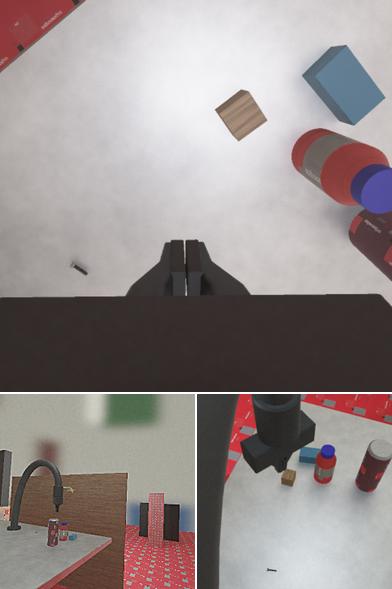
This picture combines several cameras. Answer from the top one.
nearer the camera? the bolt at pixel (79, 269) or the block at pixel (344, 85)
In the depth comparison of the bolt at pixel (79, 269) and the block at pixel (344, 85), the closer one is the block.

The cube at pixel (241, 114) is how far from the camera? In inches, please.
In camera coordinates, the cube at pixel (241, 114) has a depth of 10.1 inches.

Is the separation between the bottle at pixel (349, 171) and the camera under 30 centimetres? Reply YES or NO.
YES

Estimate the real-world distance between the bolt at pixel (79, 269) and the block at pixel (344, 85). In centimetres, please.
Measured point to point, the bolt at pixel (79, 269) and the block at pixel (344, 85) are 29.2 centimetres apart.

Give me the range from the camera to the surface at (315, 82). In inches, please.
The camera sees the surface at (315, 82) at a depth of 10.3 inches.

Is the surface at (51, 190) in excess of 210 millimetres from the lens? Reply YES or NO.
YES

